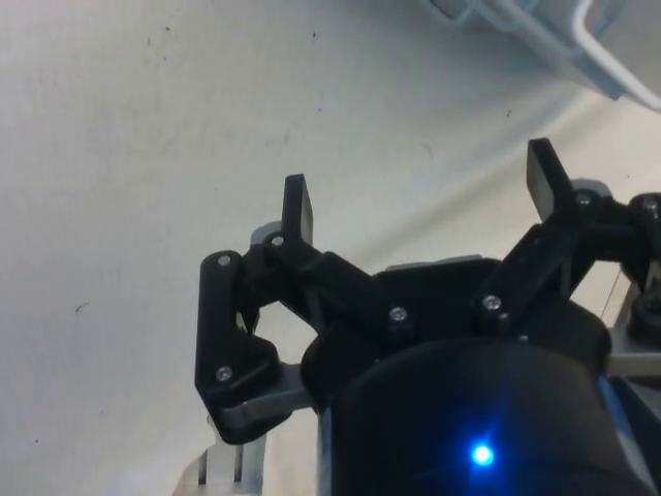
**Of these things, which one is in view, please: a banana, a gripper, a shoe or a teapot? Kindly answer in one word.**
Gripper

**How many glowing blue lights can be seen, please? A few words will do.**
One blue light

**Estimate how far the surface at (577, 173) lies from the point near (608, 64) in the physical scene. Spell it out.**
fifteen inches

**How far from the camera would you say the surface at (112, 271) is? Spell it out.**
twenty-two inches

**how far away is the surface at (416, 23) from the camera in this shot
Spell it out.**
twenty inches

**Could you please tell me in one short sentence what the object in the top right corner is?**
It is a pale grey, basket-like object with openings and rounded bars.

